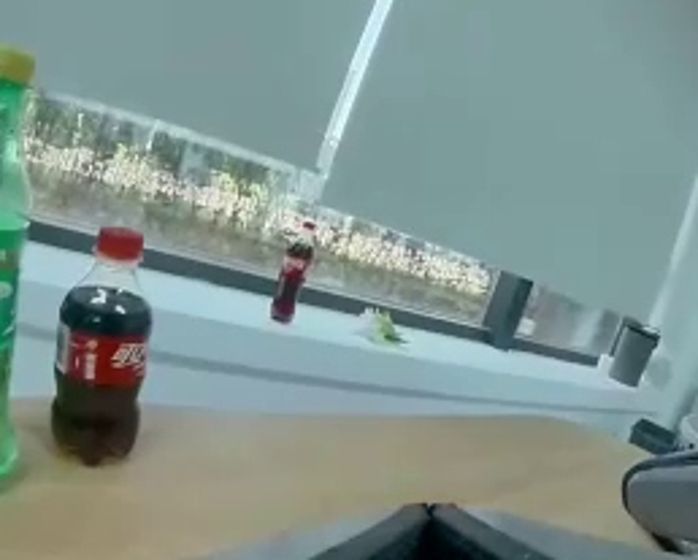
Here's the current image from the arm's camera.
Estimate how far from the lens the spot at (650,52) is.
4.5 feet
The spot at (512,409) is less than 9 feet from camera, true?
yes
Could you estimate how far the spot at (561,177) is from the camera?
4.5 feet
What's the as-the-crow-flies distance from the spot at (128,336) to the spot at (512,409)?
4.1 feet
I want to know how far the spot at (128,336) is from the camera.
0.8 feet
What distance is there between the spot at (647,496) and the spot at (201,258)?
3.8 feet
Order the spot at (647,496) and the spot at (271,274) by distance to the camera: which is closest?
the spot at (647,496)
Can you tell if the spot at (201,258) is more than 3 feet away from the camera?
yes
